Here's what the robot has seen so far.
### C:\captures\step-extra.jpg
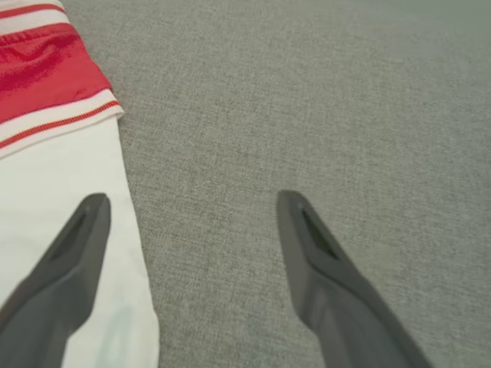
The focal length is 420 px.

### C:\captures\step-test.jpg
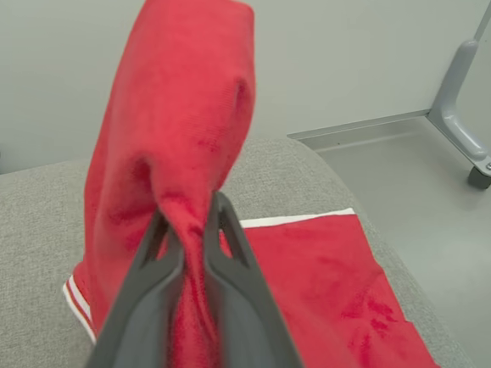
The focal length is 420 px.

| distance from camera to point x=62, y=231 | 32.6 cm. |
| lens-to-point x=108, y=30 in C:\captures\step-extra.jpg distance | 22.8 cm. |
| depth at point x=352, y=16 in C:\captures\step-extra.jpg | 29.0 cm. |
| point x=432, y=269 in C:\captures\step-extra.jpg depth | 18.7 cm. |
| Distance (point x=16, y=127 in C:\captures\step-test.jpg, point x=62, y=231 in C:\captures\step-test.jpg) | 37.0 cm. |
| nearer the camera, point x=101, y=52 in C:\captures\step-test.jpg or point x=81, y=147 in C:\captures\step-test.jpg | Point x=101, y=52 in C:\captures\step-test.jpg. |
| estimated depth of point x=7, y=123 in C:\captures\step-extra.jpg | 16.7 cm. |
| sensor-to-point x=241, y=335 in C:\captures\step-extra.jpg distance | 15.1 cm. |
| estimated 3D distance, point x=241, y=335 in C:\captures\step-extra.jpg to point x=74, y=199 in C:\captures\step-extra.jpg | 8.1 cm. |
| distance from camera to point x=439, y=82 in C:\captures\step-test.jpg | 89.9 cm. |
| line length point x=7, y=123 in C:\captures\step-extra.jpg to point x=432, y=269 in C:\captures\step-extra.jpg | 19.0 cm. |
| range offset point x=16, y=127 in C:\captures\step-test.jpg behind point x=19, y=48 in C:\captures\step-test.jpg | 9.1 cm. |
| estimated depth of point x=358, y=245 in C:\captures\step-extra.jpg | 18.4 cm. |
